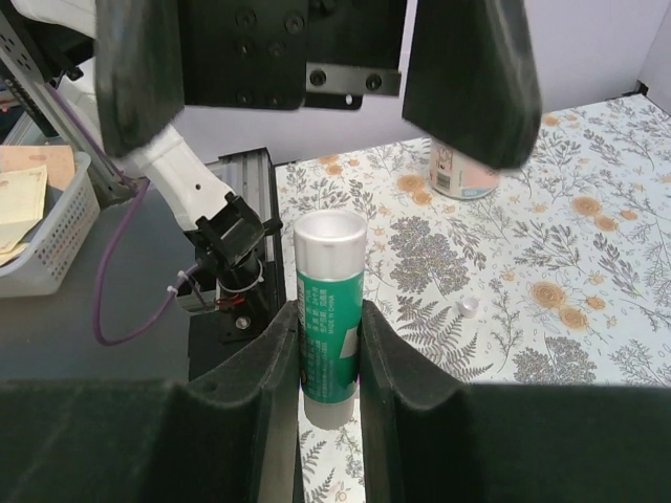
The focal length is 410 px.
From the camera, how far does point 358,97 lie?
157 millimetres

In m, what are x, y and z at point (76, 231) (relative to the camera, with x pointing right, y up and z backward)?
(-0.429, 0.041, -0.674)

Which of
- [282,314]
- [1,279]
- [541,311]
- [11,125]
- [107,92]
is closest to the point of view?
[107,92]

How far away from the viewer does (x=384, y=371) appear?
86mm

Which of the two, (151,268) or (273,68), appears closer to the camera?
(273,68)

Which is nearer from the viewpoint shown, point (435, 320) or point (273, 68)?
point (273, 68)

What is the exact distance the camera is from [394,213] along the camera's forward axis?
65.2cm

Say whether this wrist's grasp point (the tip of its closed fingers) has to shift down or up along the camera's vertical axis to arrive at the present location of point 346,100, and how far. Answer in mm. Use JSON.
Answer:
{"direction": "up", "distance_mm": 78}

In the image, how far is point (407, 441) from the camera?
55 mm

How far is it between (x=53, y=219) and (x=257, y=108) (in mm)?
594

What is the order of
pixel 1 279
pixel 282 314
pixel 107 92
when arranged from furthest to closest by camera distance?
pixel 1 279, pixel 282 314, pixel 107 92

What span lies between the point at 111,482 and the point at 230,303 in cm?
55.9

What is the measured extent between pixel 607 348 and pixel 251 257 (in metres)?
0.446

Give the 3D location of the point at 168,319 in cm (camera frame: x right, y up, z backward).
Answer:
(-23.6, -8.9, -57.9)

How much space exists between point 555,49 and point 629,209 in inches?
13.09

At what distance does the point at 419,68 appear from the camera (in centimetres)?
12.0

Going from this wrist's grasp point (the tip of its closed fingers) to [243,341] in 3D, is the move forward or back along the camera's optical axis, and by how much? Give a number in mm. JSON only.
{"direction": "forward", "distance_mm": 391}

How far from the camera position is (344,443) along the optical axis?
44.1 centimetres

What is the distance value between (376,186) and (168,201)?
35.3cm

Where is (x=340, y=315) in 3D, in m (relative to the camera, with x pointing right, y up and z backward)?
(0.001, -0.016, -0.113)

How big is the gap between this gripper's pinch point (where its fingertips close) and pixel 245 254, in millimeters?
379

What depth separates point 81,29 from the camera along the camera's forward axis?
0.328 meters

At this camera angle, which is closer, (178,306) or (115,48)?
(115,48)

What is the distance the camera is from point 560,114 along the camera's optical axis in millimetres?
757

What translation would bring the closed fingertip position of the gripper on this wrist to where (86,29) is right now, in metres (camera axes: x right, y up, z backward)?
(-0.198, 0.200, -0.176)

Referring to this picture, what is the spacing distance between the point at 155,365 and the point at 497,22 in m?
0.560

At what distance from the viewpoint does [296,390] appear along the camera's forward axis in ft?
0.382
